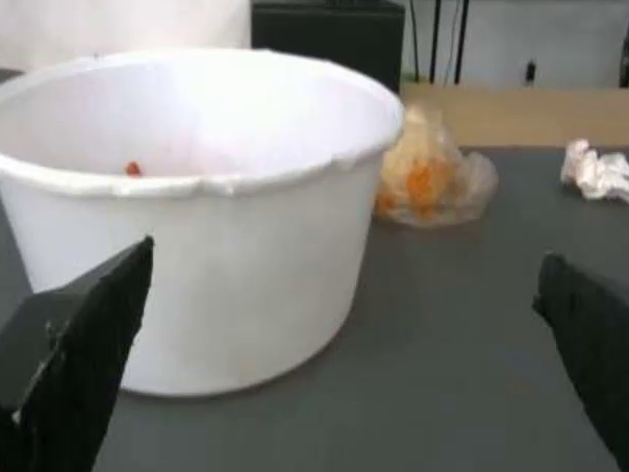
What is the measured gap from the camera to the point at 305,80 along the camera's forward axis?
14.25 inches

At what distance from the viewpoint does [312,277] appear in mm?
239

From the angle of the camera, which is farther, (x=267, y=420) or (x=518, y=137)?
(x=518, y=137)

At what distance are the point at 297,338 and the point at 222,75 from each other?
19.4 centimetres

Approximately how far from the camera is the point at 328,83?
34.9 centimetres

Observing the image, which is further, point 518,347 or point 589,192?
point 589,192

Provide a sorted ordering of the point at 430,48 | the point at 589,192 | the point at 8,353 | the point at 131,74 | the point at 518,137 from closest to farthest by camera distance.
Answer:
the point at 8,353
the point at 131,74
the point at 589,192
the point at 518,137
the point at 430,48

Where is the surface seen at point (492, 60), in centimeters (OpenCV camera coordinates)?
(103.6, -76.3, 298.1)

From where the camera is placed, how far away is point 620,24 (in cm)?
296.8

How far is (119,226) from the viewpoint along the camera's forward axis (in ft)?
0.647

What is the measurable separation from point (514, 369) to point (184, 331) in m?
0.177

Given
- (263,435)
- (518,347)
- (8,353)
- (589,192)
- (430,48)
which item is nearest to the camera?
(8,353)

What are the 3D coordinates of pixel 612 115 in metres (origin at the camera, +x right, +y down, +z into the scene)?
(0.407, -0.123, 0.694)

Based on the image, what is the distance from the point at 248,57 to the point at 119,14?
447 mm

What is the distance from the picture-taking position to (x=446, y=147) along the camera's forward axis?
0.399 metres

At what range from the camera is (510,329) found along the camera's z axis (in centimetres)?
30.0

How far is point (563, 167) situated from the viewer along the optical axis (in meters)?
0.469

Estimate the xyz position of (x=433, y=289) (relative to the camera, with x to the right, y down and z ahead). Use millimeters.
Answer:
(78, 26, 330)

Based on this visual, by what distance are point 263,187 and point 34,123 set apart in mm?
185

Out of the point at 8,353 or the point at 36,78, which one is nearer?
the point at 8,353

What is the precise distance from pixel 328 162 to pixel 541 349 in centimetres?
16.3

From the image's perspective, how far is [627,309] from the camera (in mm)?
95

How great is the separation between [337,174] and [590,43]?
10.863 ft
